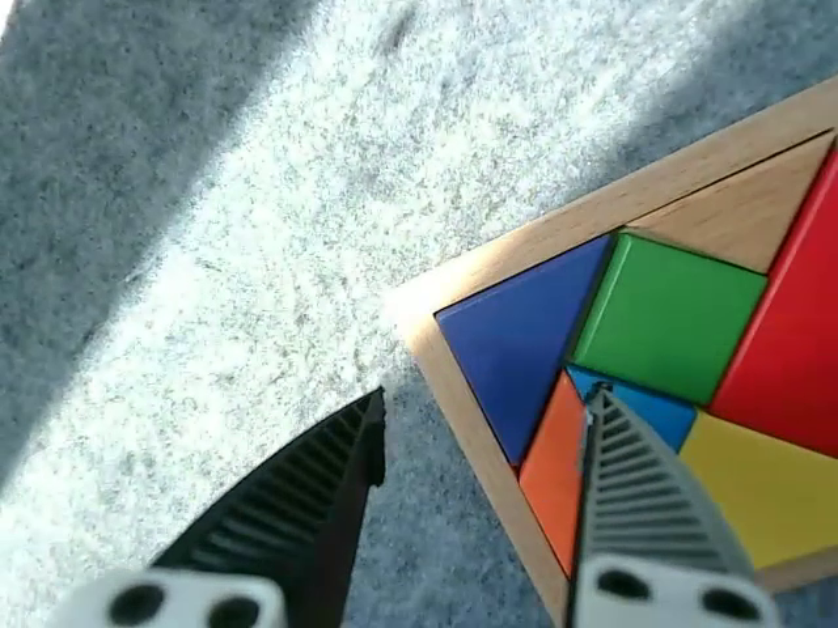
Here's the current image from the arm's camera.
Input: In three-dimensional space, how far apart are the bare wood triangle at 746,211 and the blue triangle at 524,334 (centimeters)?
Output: 5.9cm
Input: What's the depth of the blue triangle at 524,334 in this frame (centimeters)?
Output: 15.3cm
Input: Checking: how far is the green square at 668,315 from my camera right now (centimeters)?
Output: 14.5cm
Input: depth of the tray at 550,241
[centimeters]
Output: 14.8cm
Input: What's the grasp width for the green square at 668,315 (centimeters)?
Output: 3.5cm
